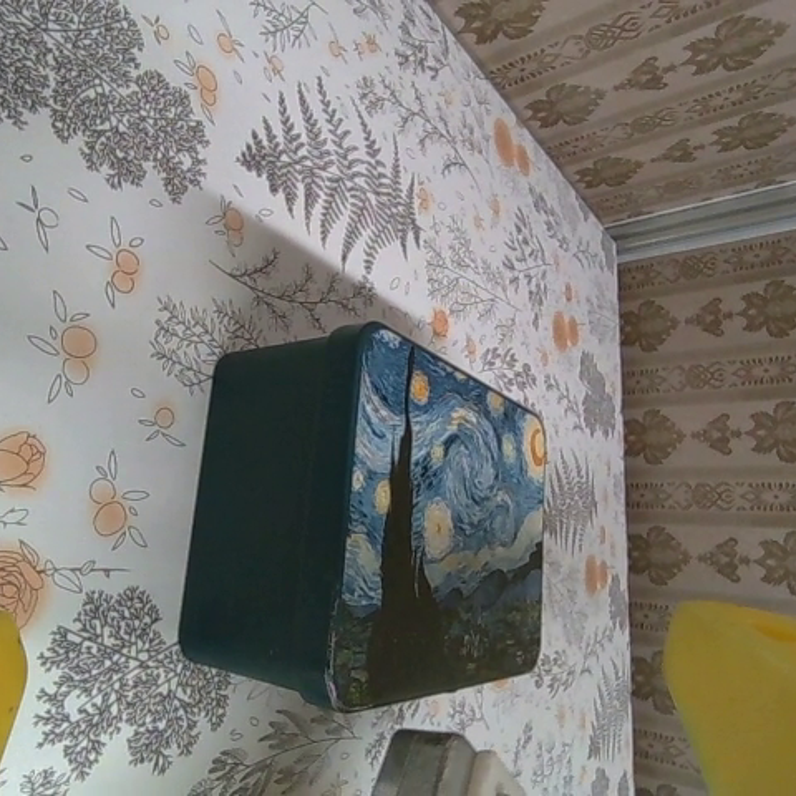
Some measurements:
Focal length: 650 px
From the wrist camera, does the grey block @ (445, 766) show up left or right of the gripper? Answer: right
Would the hand remain short of the box @ (367, 514) following a 5 cm forward move along its axis? Answer: Yep.
How far do I need to slide sideways to line up with the box @ (367, 514) (cm)? Answer: right 1.0
How far is the grey block @ (445, 766) beyond where the jaws currently end, along the gripper axis (cm)? Answer: 4.9
